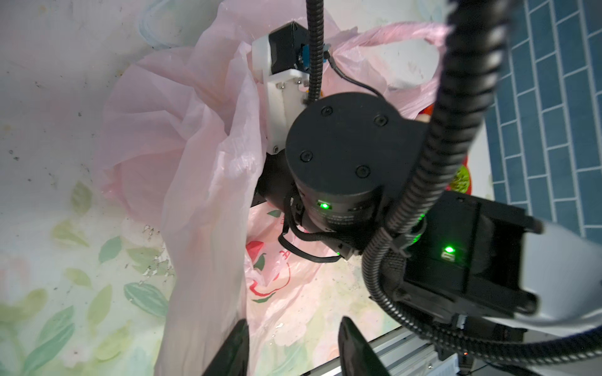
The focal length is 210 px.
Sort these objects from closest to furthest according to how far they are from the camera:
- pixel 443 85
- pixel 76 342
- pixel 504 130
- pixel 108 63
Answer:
pixel 443 85 < pixel 76 342 < pixel 108 63 < pixel 504 130

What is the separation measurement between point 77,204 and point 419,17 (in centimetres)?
70.8

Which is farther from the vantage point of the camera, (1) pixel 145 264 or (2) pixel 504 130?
(2) pixel 504 130

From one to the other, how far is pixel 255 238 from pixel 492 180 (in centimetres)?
75.8

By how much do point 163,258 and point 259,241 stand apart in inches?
4.24

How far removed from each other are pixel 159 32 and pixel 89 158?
0.158m

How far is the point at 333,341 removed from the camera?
0.325 m

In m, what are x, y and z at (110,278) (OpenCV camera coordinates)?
(-0.186, 0.069, 0.215)

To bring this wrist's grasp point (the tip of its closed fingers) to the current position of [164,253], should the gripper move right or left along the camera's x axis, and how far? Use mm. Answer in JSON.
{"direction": "left", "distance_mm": 144}

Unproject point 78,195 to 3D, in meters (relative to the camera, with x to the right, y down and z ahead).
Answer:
(-0.212, -0.010, 0.209)

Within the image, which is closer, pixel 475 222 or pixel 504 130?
pixel 475 222

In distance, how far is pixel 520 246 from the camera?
4.68 inches

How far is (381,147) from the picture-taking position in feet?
0.289

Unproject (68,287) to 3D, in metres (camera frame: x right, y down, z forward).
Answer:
(-0.215, 0.073, 0.201)

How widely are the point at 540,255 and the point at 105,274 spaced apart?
1.122 feet

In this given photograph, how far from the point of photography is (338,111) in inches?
3.88

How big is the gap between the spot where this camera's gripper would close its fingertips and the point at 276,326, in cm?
21.9

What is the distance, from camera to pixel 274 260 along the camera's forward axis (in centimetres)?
26.8

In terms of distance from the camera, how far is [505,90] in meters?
0.600

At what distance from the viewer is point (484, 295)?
0.112m

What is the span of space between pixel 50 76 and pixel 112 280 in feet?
0.645

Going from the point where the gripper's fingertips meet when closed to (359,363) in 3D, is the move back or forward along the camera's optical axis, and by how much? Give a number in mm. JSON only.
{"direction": "back", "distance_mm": 27}

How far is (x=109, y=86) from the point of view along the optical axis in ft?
0.743

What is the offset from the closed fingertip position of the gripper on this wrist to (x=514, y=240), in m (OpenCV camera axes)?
(0.129, -0.032, 0.028)

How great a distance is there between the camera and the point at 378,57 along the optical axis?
41.9 cm

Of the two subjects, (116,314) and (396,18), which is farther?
(396,18)

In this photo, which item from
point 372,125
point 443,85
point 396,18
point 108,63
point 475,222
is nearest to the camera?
point 443,85
